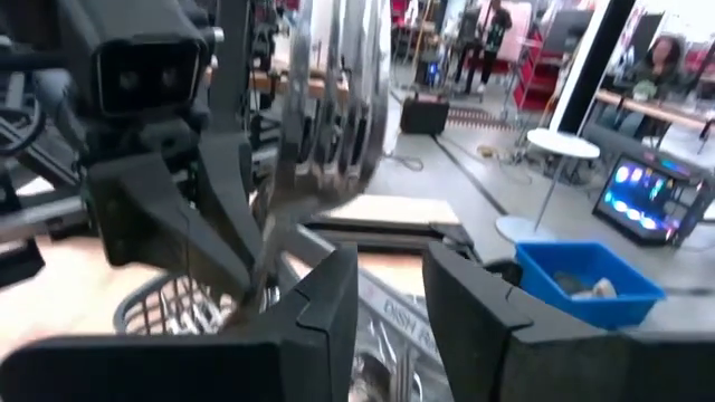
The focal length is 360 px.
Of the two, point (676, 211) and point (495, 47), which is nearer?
point (676, 211)

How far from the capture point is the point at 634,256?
226.7 centimetres

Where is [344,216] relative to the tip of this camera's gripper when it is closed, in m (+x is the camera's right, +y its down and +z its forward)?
(-0.030, 0.010, 0.521)

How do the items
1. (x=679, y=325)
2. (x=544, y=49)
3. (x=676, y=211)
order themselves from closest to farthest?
(x=679, y=325) < (x=676, y=211) < (x=544, y=49)

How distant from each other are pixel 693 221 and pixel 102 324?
10.370ft

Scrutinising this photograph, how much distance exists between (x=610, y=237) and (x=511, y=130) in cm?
217.3

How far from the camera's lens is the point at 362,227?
1.961 feet

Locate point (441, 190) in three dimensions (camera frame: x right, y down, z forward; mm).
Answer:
(656, -69, 2771)

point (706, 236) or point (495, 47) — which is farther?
point (495, 47)

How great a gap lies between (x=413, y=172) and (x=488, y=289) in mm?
2969

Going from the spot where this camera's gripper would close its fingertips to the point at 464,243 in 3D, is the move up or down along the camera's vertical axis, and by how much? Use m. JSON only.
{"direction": "down", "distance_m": 0.052}

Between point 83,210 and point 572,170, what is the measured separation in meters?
3.77

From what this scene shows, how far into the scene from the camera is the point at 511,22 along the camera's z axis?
4440mm

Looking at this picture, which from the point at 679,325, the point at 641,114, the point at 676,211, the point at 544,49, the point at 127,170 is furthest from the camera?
the point at 544,49

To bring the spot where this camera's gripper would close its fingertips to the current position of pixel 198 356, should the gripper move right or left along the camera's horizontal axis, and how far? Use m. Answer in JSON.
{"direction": "left", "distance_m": 0.025}

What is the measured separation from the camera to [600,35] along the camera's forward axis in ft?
6.14

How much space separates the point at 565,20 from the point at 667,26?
831mm

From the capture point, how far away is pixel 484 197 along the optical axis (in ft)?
9.00

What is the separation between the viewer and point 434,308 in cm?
9.2

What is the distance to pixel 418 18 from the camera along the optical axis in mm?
4622

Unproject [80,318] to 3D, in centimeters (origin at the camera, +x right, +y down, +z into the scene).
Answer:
(-29.4, 12.8, 38.4)

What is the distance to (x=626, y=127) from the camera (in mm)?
3042

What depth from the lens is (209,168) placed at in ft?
0.58

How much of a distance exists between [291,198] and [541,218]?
2735 mm

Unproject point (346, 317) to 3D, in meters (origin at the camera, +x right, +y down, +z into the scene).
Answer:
(-0.002, 0.025, 0.075)

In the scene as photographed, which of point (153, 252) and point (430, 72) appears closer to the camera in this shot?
point (153, 252)

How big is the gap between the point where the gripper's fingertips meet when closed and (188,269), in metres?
0.10
